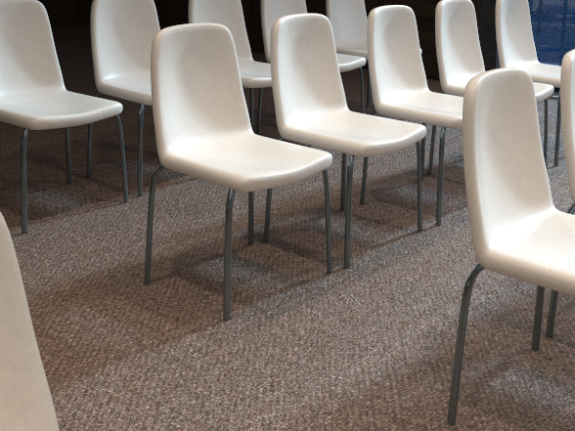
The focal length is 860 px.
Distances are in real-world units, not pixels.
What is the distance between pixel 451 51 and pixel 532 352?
84.3 inches

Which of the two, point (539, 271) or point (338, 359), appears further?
point (338, 359)

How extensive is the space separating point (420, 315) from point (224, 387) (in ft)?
2.44

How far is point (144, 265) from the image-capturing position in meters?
3.33

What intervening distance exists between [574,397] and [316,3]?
5.68m

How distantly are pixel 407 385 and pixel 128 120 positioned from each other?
3.45 metres

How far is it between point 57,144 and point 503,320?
9.77 ft

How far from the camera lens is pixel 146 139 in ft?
16.6

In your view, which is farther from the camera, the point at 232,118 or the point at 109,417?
the point at 232,118

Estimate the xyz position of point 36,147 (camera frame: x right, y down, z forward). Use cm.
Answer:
(-138, -39, 489)

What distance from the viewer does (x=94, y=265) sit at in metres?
3.33

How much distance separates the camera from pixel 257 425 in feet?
7.68

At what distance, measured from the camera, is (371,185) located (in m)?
4.25

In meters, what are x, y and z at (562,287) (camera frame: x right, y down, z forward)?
(0.65, 0.17, 2.04)

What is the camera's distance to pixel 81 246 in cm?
350

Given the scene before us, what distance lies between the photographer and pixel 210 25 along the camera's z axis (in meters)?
3.14

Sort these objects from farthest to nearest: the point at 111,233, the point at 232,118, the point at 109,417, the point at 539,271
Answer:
1. the point at 111,233
2. the point at 232,118
3. the point at 109,417
4. the point at 539,271

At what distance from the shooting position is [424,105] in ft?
12.8

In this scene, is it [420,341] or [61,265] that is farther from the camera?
[61,265]

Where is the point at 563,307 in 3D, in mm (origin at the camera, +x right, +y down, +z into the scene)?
(948, 316, 2959)

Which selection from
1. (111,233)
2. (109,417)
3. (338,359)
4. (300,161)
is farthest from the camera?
(111,233)

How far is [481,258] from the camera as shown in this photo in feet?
7.14

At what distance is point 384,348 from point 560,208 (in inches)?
63.3
